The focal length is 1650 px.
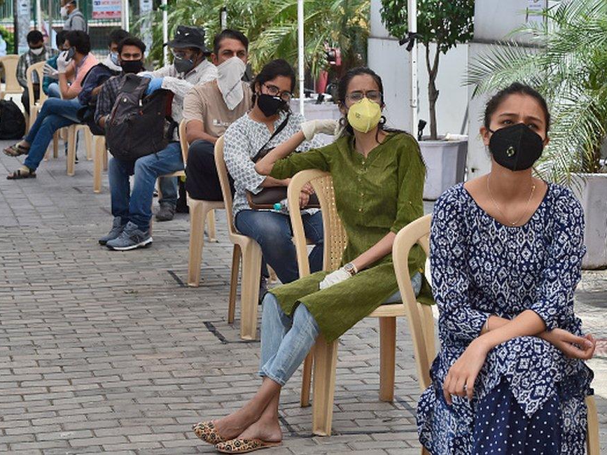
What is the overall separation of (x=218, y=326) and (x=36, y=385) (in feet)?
5.26

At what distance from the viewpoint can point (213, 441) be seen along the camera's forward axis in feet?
19.9

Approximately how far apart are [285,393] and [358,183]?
3.40ft

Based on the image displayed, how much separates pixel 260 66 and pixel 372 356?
983cm

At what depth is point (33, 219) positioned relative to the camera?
1345cm

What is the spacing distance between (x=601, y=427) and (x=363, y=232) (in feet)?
3.99

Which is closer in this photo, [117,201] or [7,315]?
[7,315]

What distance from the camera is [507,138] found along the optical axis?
16.2ft

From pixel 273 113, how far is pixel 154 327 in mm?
1333

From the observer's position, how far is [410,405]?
6.86 meters

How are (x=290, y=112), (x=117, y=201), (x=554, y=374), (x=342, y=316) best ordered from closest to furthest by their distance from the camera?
1. (x=554, y=374)
2. (x=342, y=316)
3. (x=290, y=112)
4. (x=117, y=201)

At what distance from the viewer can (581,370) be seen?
15.9 feet

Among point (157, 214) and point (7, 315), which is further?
point (157, 214)

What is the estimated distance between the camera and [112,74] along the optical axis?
1475 centimetres

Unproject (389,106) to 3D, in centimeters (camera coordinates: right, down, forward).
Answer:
(83, -117, 1592)

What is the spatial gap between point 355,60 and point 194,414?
1126 cm

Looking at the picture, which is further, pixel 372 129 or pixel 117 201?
pixel 117 201

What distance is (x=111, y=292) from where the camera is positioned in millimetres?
9868

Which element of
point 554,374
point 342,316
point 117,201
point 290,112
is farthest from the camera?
point 117,201

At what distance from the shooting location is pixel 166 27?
58.3ft

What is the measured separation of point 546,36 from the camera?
397 inches

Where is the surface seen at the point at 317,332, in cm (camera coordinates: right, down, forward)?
(5, 39, 612)

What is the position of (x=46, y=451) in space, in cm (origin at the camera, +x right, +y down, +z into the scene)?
(-96, 83, 614)
